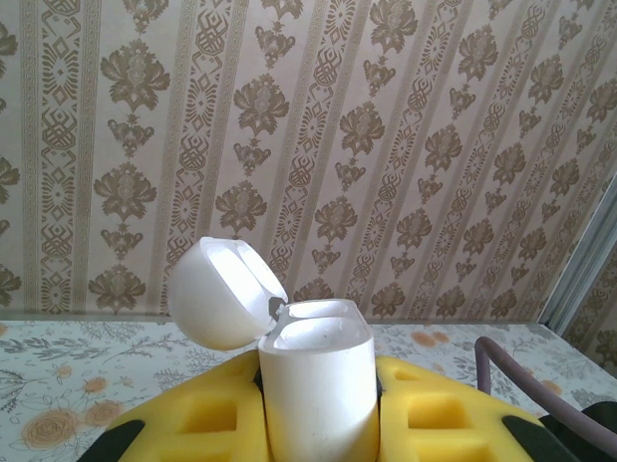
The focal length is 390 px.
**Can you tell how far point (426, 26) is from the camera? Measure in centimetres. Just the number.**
49.8

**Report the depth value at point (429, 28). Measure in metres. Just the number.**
0.500

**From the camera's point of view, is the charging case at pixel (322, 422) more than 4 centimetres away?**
Yes

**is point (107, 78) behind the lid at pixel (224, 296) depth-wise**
Yes

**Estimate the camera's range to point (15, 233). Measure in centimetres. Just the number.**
45.2

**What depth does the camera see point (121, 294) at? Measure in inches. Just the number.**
20.5

